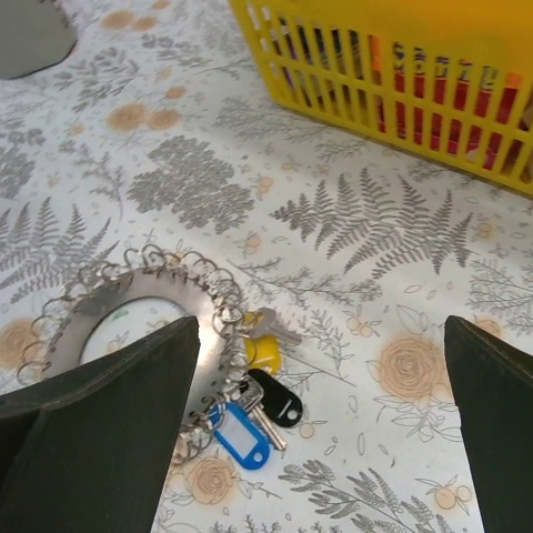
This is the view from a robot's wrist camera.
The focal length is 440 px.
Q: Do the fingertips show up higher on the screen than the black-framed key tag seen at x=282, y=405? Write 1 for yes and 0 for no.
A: 1
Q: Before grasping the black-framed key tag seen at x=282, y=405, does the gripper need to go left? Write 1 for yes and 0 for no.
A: 1
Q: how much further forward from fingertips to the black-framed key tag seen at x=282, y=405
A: roughly 1.3 in
